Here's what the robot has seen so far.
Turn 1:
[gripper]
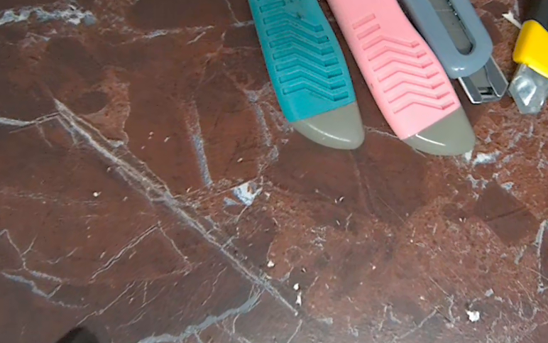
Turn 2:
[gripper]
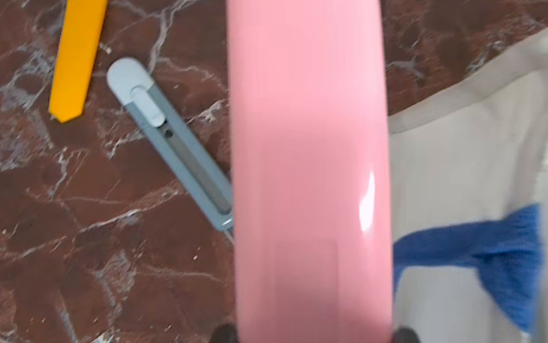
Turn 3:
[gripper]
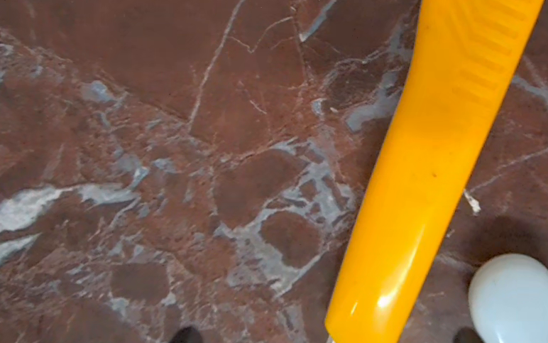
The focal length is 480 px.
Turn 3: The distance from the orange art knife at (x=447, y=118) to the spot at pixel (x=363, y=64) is 32 millimetres.
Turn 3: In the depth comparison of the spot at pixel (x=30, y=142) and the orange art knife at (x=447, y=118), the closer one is the orange art knife at (x=447, y=118).
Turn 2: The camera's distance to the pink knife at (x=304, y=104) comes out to 79 millimetres.
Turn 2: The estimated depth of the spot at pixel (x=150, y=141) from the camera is 377 millimetres.
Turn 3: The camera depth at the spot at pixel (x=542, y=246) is 149 millimetres.
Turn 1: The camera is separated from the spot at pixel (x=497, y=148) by 226 millimetres.
